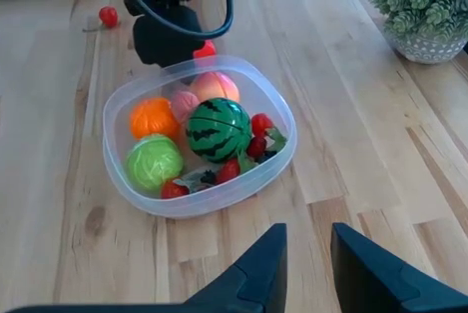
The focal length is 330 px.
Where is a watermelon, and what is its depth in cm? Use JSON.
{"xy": [218, 129], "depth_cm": 28.1}
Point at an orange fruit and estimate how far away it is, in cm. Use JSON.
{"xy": [153, 120], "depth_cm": 31.2}
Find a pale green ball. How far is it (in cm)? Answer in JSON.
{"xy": [153, 160], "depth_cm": 28.9}
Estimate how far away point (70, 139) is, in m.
0.357
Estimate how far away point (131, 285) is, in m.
0.269
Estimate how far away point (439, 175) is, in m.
0.333
